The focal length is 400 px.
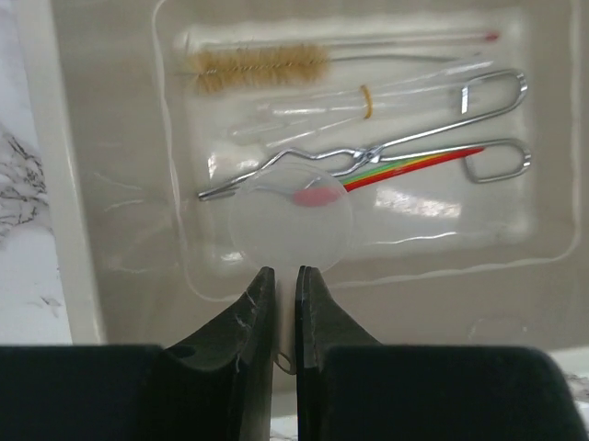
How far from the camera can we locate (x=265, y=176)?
27.8 centimetres

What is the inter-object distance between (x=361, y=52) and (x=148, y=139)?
15.3cm

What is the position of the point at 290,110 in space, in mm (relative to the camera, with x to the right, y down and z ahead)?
(-3, -75, 274)

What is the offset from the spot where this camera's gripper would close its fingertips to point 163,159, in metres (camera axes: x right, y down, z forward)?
(-0.081, -0.059, 0.107)

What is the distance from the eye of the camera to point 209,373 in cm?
4.2

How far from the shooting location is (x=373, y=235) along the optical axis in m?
0.291

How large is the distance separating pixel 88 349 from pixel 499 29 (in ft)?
1.069

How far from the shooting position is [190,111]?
0.272 metres

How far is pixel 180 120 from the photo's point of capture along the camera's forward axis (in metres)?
0.273

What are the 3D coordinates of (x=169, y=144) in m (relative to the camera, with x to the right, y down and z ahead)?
(-0.081, -0.050, 0.263)

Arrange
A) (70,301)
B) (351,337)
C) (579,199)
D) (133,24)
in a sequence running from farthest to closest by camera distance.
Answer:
(579,199) > (133,24) > (70,301) > (351,337)

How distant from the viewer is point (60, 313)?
285 mm

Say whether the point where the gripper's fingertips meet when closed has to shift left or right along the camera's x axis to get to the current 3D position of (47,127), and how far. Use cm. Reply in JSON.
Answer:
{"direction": "left", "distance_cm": 7.9}

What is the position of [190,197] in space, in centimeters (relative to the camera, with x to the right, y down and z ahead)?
(-7.2, -1.6, 28.0)

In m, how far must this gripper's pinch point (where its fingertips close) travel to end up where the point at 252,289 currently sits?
0.033

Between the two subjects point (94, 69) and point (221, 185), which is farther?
point (221, 185)

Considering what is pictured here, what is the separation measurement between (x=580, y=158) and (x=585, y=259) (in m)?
0.064

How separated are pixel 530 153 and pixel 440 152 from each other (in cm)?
6.7

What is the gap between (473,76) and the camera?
279 mm

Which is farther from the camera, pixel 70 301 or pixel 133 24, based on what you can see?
pixel 133 24

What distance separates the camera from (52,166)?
134 mm

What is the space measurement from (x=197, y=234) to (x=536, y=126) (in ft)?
0.827

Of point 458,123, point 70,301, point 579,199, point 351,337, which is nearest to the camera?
point 351,337

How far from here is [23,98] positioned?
0.268m

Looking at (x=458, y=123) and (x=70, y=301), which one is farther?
(x=458, y=123)

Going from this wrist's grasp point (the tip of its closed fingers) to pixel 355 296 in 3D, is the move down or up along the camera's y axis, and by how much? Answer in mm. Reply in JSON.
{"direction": "down", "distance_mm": 30}

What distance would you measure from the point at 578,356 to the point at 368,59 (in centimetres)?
21.5
